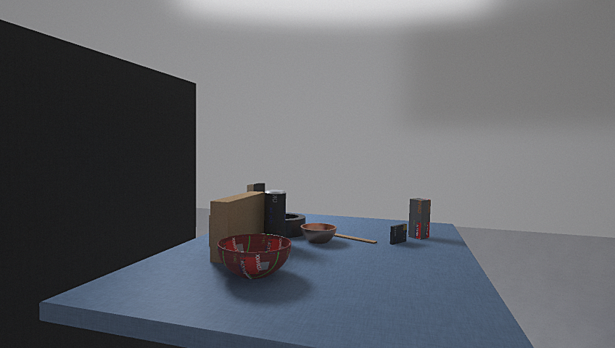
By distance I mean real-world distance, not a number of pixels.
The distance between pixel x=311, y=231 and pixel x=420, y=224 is 31 centimetres.
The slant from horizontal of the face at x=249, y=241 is 79 deg.
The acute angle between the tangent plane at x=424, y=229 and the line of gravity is 0 deg.
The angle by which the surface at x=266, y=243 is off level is 73 deg.
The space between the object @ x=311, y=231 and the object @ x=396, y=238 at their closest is 14 centimetres.
